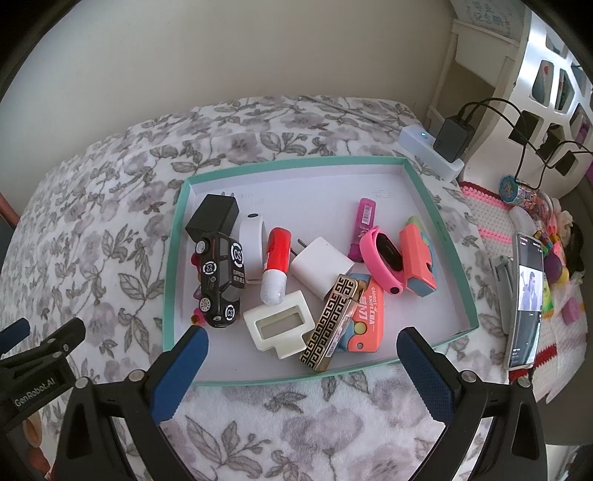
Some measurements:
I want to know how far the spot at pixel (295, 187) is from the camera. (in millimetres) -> I'd estimate 268 mm.
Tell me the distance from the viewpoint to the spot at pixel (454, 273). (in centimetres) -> Close to 20.4 cm.
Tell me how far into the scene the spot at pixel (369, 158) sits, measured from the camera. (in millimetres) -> 260 mm from the camera.
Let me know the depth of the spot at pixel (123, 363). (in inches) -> About 6.9 in.
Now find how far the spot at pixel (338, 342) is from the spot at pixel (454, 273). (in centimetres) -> It's about 14.7 cm.
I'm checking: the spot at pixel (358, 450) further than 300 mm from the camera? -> nope
